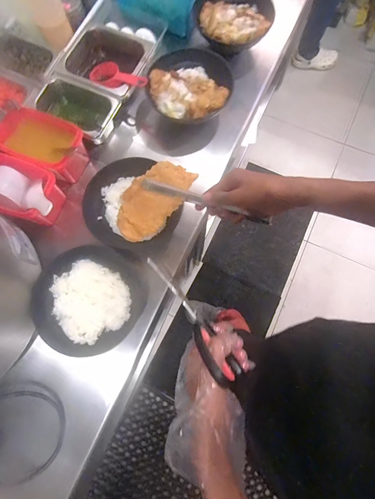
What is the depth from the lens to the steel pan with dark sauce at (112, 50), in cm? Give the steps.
Edge pixels: (70, 44), (141, 74)
Real size across the view ≈ 17.7 cm
Apparent size = sqrt((141 - 70)^2 + (74 - 44)^2) = 77 px
Focal length ≈ 280 px
Distance from the camera = focal length * real size / apparent size = 280 * 17.7 / 77 = 64.4 cm
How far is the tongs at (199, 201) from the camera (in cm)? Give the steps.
Edge pixels: (142, 183), (269, 221)
Real size across the view ≈ 21.0 cm
Apparent size = sqrt((269 - 142)^2 + (221 - 183)^2) = 133 px
Distance from the camera = focal length * real size / apparent size = 280 * 21.0 / 133 = 44.2 cm
